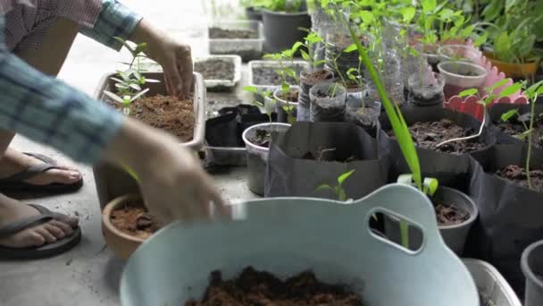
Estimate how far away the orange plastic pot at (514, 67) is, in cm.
202.0
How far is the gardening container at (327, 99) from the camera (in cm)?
146.4
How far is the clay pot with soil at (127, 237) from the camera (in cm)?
120.9
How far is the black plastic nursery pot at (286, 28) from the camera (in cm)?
256.4
